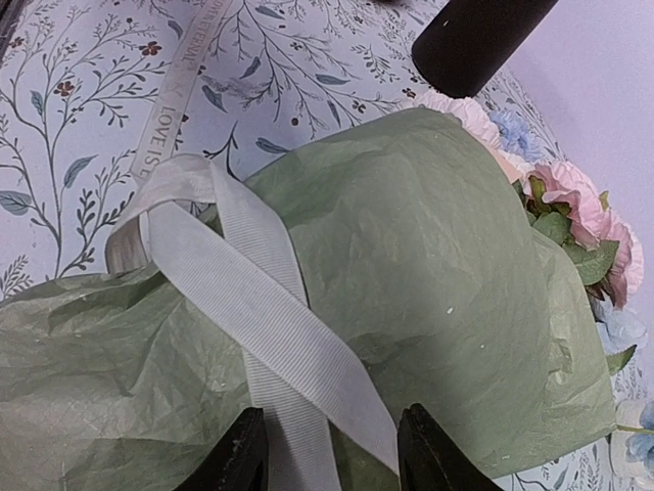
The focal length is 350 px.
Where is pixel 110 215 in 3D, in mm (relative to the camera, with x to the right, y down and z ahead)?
(-123, -16, 170)

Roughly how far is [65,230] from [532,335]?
24.7 centimetres

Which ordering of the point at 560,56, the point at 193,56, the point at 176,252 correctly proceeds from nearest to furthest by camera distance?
the point at 176,252, the point at 193,56, the point at 560,56

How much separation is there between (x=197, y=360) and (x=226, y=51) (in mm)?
253

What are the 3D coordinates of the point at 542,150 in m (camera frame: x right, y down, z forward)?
(0.306, -0.132, 0.423)

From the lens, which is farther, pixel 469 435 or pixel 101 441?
pixel 469 435

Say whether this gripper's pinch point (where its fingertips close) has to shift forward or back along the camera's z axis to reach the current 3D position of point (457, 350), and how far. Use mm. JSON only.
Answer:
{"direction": "forward", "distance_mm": 27}

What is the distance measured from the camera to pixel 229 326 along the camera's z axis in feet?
0.324

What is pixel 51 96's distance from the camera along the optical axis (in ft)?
0.574

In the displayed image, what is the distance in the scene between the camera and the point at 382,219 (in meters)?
0.130

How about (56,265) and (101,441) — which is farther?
(56,265)

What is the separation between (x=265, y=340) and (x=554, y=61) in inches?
24.22

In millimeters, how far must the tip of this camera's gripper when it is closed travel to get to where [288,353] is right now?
25

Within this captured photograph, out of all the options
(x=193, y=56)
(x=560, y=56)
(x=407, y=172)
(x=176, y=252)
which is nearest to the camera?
(x=176, y=252)

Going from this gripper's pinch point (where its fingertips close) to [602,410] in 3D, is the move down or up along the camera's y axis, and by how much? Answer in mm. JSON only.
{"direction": "down", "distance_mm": 48}

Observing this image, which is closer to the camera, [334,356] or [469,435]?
[334,356]

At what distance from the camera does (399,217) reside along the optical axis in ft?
0.431

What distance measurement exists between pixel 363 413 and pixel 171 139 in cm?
19.3

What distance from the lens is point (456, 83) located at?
340mm

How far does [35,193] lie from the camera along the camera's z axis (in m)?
0.152

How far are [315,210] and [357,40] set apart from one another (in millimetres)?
293

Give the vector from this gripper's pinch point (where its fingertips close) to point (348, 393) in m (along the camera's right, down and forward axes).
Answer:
(0.005, -0.005, 0.009)

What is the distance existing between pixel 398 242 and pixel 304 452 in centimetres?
7.9

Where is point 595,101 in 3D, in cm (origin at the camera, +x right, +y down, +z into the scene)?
(41.2, -21.9, 39.8)

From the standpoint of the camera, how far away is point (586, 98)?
41.0 cm

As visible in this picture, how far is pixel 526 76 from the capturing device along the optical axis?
1.611ft

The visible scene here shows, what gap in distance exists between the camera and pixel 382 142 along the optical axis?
0.159 m
